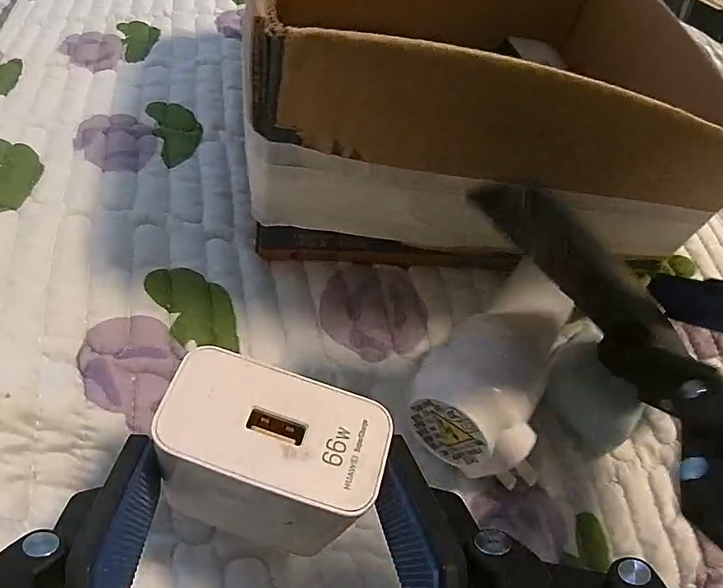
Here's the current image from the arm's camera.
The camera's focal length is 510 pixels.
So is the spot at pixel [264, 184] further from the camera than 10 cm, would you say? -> yes
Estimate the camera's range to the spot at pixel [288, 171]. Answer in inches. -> approx. 6.2 in
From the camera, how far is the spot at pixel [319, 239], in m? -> approx. 0.196 m
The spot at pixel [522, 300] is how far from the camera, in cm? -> approx. 19.5 cm
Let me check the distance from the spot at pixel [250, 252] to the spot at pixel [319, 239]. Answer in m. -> approx. 0.029 m
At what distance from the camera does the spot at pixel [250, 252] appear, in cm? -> approx. 20.2 cm
